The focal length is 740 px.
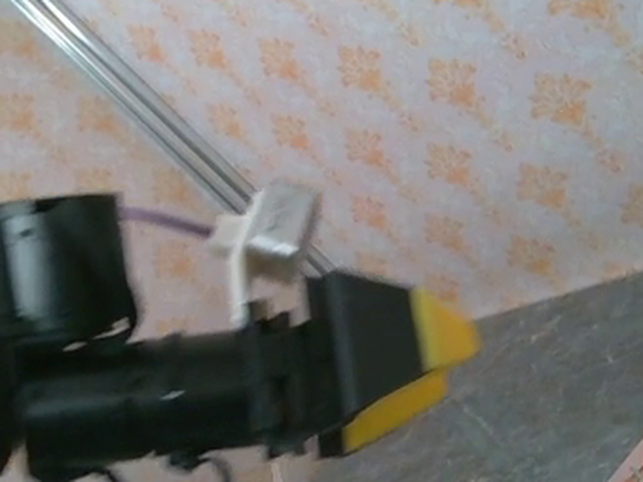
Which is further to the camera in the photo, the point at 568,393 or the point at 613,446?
the point at 568,393

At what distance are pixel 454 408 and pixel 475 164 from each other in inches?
9.15

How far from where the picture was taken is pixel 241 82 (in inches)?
32.06

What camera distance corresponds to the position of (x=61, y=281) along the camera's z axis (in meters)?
0.316

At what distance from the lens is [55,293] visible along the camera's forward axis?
1.034 feet

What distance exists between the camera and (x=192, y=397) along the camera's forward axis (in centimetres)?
31.8

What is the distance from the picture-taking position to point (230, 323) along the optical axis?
2.957 feet

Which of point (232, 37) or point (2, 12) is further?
point (2, 12)

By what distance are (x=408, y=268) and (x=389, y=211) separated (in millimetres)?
87

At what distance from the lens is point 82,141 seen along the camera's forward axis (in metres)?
0.876

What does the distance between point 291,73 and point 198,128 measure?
0.198 m

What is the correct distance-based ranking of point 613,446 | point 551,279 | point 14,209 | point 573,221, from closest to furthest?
point 14,209 → point 613,446 → point 573,221 → point 551,279

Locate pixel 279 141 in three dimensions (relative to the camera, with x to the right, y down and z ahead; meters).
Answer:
(-0.048, -0.111, 0.847)

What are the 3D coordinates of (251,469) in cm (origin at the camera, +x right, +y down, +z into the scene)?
(-8.3, 27.1, 85.9)

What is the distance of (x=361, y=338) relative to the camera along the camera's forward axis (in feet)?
0.963

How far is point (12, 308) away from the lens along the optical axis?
318 millimetres

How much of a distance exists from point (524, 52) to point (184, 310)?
1.590ft

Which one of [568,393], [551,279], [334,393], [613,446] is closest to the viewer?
[334,393]

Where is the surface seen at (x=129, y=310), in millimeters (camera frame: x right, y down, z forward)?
(-88, 32, 335)

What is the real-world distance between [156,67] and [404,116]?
327 millimetres

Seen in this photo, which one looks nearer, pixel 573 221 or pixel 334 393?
pixel 334 393

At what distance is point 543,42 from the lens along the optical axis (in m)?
0.583

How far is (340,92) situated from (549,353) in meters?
0.317
